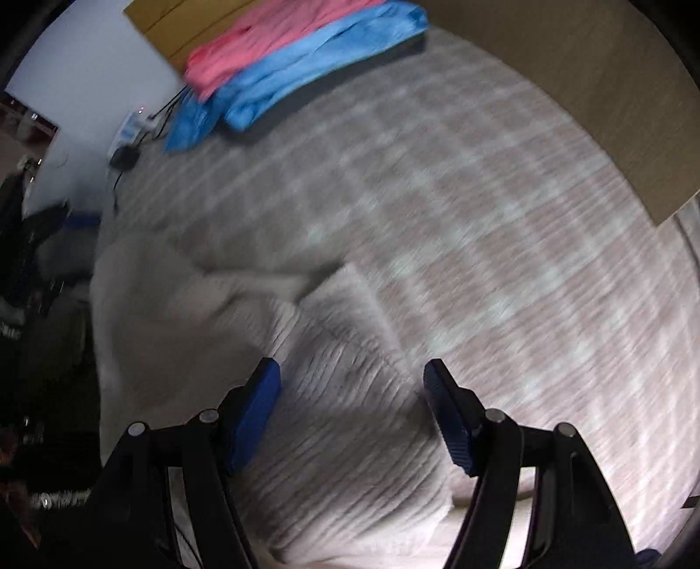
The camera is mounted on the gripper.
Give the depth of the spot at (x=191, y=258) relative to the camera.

around 18.0 centimeters

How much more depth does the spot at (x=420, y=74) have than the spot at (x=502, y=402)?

around 5.6 centimeters

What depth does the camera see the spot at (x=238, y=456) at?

around 6.6 centimeters

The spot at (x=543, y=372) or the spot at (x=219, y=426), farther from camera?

the spot at (x=543, y=372)

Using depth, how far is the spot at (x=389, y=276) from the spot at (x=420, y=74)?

around 17.5 centimeters

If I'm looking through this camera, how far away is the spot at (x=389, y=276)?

around 13.2 centimeters

